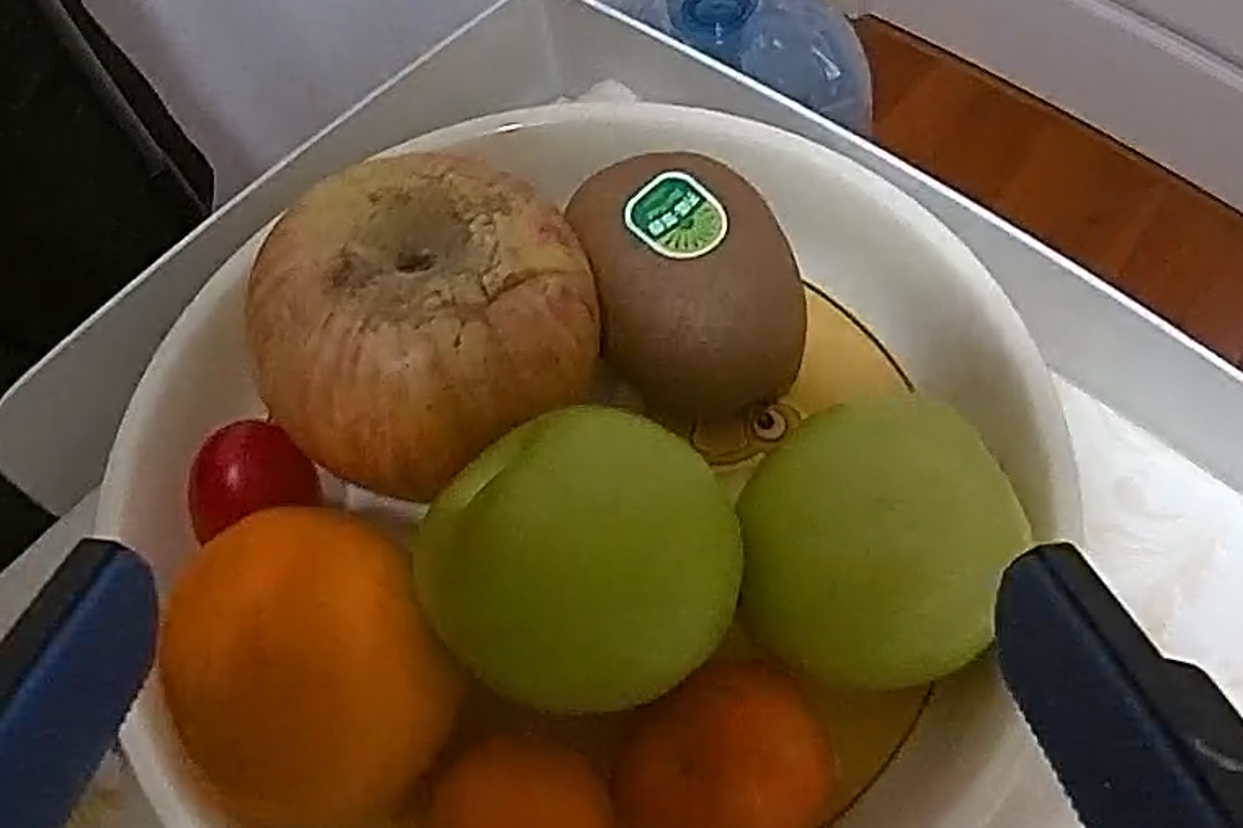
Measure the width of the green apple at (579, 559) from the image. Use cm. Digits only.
5.1

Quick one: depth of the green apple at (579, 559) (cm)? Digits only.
14.3

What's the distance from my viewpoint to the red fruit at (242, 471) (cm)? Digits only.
19.5

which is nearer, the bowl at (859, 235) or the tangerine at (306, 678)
tangerine

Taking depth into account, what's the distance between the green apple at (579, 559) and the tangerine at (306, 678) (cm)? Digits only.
5.0

